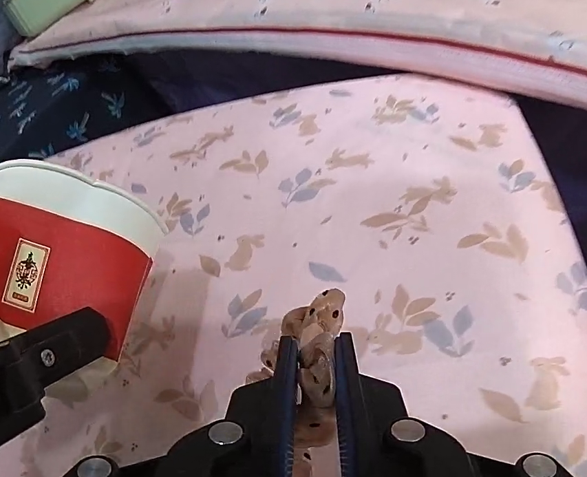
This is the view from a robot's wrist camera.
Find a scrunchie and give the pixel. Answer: (317, 333)
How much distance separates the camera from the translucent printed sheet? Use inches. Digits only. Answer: translucent printed sheet not visible
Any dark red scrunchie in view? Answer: no
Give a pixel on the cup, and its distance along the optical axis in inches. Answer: (59, 257), 5.7 inches
